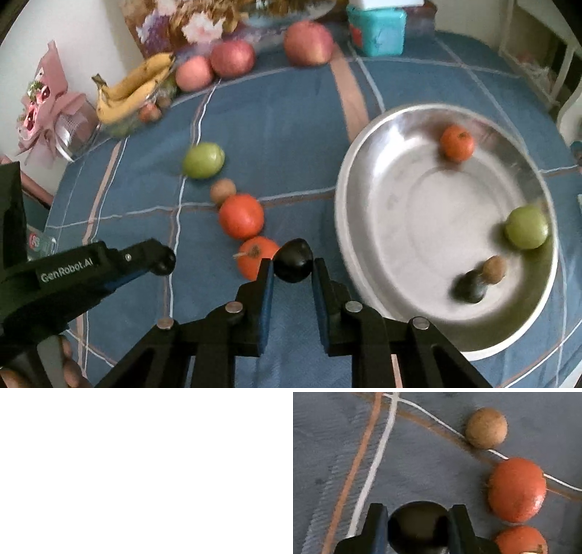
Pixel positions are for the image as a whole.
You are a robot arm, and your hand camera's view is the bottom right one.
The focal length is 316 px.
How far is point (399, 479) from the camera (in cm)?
16.8
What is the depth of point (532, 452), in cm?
21.1
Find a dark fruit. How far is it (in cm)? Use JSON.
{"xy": [419, 537], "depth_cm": 11.4}
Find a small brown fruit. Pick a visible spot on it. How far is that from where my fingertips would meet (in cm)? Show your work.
Where the fingertips would meet: pixel (411, 510), depth: about 13.1 cm
Small brown fruit: pixel (485, 429), depth: about 18.1 cm
Ahead = object depth - fingertip depth = 18.1 - 13.1 = 5.0 cm
Right of the fingertips: about 4.3 cm
Down from the fingertips: about -3.5 cm
Total distance = sqrt(ahead^2 + right^2 + down^2) = sqrt(5.0^2 + 4.3^2 + (-3.5)^2) = 7.5 cm
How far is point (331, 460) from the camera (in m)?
0.156
